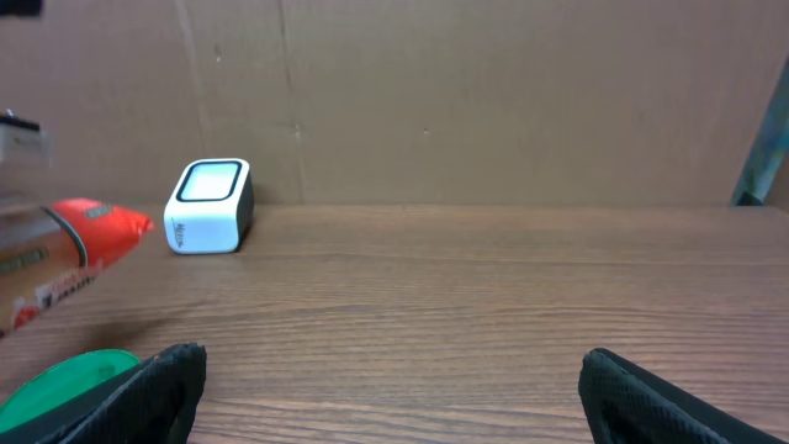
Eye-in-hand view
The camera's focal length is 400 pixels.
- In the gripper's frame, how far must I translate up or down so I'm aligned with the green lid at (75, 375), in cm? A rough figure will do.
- Down 10 centimetres
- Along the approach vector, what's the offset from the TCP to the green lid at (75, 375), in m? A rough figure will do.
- 0.09 metres
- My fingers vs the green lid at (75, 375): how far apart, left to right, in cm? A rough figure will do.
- Left 18 centimetres
